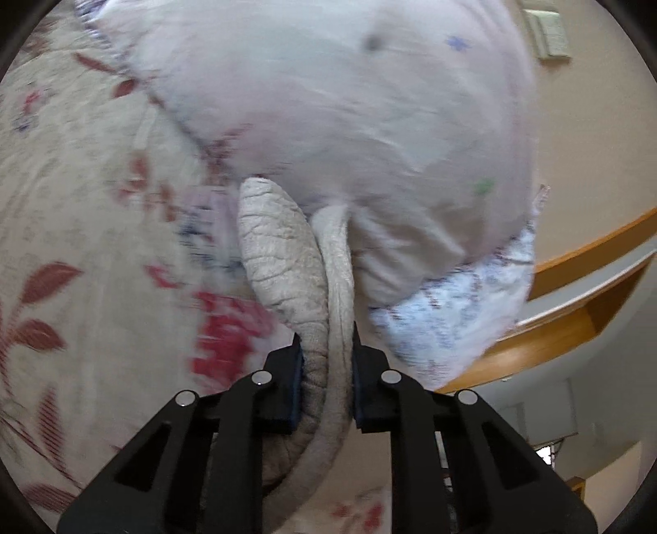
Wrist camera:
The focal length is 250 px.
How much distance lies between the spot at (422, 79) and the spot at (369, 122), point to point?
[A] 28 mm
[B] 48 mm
[B]
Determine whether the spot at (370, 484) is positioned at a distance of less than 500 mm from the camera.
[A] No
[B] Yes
[B]
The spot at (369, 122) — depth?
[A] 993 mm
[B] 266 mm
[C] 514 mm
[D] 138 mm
[D]
